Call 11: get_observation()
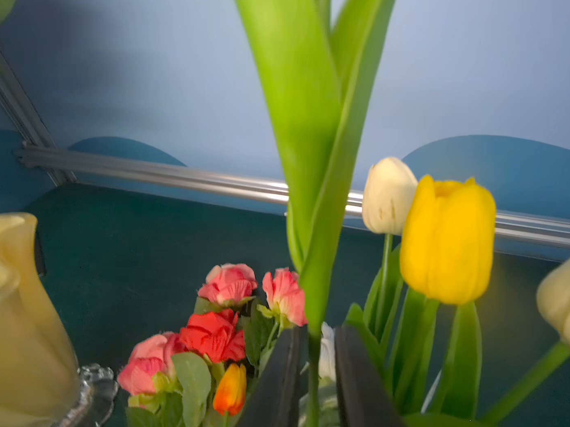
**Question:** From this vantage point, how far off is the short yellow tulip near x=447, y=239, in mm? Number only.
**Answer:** 94

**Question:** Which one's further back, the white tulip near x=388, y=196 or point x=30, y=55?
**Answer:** point x=30, y=55

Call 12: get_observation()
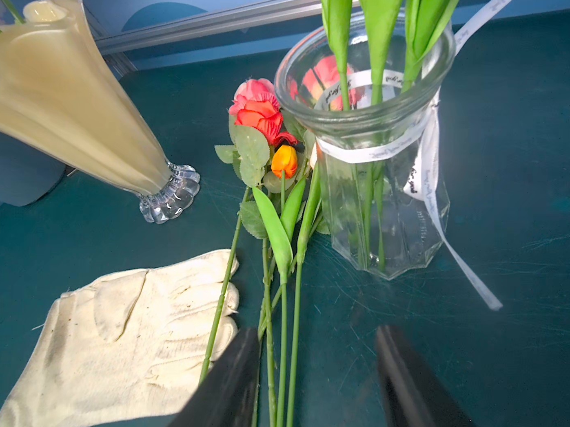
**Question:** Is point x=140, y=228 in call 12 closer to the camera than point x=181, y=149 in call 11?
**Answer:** Yes

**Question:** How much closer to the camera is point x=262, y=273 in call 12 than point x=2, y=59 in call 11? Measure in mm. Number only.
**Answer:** 243

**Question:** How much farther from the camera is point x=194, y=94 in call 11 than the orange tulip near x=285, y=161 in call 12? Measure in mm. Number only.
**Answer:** 147

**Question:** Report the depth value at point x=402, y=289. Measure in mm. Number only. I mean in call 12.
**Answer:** 249

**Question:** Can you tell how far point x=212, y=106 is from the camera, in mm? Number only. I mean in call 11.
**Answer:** 489

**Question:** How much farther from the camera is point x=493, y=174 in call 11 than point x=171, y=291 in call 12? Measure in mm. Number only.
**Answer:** 52

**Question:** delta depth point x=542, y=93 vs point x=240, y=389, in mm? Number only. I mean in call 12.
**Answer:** 201

